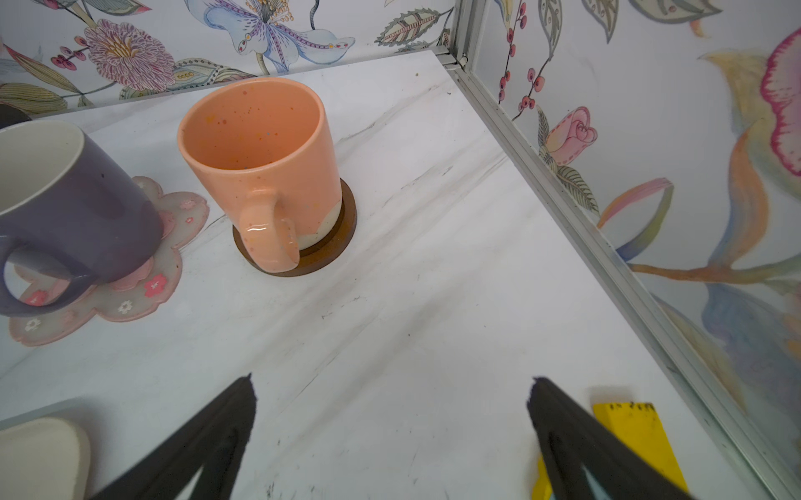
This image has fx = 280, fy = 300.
The gap from the gripper tips to the purple mug near column 79, row 217 is around 22.9 cm.
In the eye-in-hand camera, the up/down gap between the gripper's aim and the orange mug near column 254, row 134 is 5.5 cm up.
The lateral offset of the orange mug near column 254, row 134 from the gripper fingertips is 10.4 cm left.
For the fingertips to be even with the orange mug near column 254, row 134, the arm must advance 17.1 cm.
